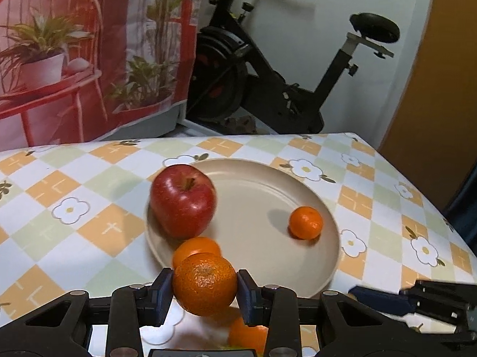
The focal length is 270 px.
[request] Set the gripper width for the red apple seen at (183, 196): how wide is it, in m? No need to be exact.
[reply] 0.06 m.
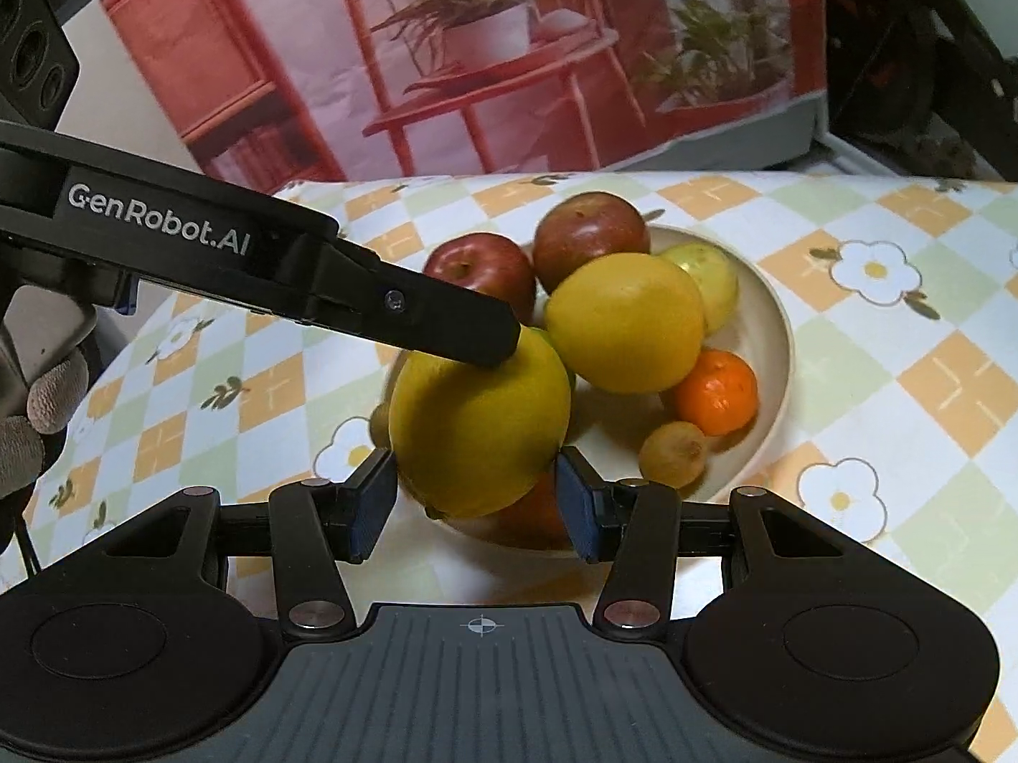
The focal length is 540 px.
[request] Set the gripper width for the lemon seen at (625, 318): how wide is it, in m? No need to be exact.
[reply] 0.06 m.
